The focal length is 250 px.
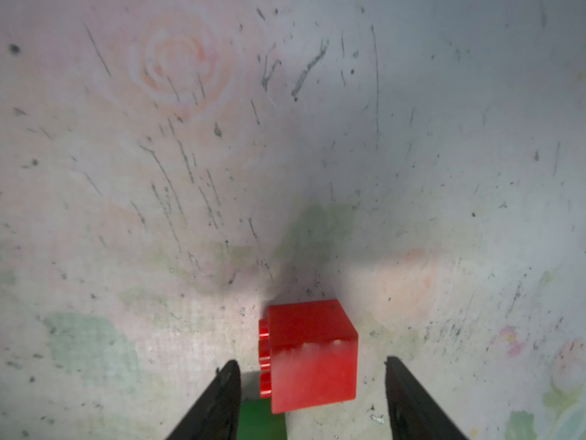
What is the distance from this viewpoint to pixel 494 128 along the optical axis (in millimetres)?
132

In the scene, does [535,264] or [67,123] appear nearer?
[67,123]

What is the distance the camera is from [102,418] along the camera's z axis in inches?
5.11

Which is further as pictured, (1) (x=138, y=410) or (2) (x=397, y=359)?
(1) (x=138, y=410)

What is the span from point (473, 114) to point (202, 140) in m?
0.140

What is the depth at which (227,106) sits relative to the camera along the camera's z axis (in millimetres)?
115

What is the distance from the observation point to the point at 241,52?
0.112 m

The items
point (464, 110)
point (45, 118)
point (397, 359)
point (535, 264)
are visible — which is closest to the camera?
point (397, 359)

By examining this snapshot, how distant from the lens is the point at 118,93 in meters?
0.109

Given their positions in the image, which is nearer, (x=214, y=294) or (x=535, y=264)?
(x=214, y=294)

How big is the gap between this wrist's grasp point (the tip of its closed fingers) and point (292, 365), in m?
0.013

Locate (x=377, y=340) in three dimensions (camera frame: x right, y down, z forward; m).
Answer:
(0.051, 0.067, 0.143)

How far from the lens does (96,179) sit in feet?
0.371

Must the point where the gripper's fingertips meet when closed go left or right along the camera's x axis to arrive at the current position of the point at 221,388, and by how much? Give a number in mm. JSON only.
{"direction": "left", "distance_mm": 29}

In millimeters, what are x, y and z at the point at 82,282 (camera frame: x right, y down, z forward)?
(-96, 27, 119)

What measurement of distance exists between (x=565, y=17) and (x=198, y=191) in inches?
8.27

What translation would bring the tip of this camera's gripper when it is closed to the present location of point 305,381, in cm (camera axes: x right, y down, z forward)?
(-0.1, 1.2, 1.2)

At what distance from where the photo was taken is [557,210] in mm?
145

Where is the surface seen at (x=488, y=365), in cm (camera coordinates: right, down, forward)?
(13.3, 9.2, 15.7)

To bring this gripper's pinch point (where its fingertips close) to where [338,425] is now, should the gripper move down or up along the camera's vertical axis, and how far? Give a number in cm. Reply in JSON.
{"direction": "down", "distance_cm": 6.6}

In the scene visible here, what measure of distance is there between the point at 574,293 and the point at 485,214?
3.84 inches

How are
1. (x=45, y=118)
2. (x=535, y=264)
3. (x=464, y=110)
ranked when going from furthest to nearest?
1. (x=535, y=264)
2. (x=464, y=110)
3. (x=45, y=118)

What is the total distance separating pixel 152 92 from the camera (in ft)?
0.363

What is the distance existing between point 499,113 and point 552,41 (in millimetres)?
45

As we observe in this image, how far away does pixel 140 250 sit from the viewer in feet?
0.393

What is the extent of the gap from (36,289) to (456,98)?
220mm

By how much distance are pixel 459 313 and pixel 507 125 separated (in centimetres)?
10.6
